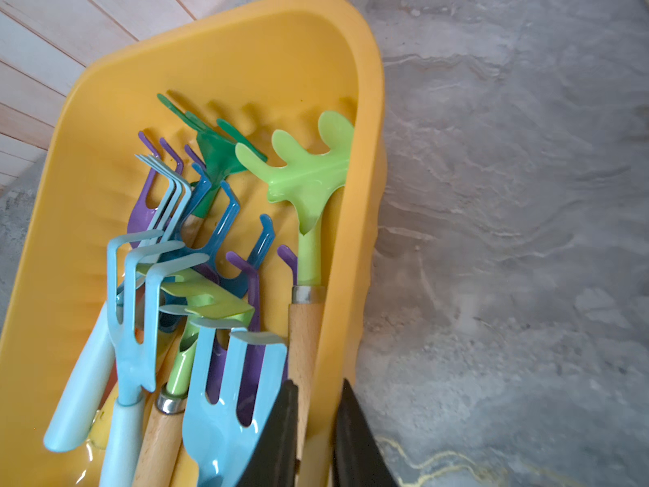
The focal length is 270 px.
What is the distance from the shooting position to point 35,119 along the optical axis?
1.158 feet

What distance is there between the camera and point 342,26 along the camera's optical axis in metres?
0.098

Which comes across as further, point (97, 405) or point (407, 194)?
point (97, 405)

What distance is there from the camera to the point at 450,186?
0.137 m

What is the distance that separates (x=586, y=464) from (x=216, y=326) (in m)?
0.162

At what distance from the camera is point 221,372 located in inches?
5.72

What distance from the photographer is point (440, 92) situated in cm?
14.6

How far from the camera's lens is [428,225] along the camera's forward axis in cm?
13.9

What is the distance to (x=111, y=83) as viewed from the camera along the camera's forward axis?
17.3 centimetres

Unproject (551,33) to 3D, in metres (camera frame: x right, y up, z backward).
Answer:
(0.105, 0.090, -0.127)

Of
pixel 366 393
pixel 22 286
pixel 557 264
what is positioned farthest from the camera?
pixel 22 286

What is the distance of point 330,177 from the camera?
14.3cm

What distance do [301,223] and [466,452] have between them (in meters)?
0.123

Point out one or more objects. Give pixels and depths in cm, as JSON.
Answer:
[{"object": "lime rake", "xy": [306, 173], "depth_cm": 14.8}]

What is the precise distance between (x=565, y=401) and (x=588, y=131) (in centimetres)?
10.3

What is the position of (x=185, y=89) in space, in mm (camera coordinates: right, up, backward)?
(-88, 90, -168)

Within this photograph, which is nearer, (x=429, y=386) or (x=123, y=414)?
(x=429, y=386)
